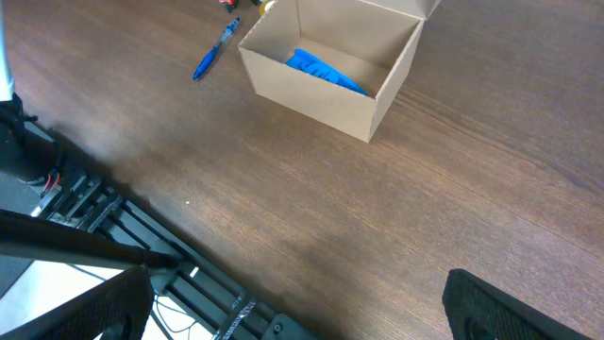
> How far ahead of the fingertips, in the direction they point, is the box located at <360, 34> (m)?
about 0.417 meters
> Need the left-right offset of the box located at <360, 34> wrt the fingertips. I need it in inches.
right: 3.4 inches
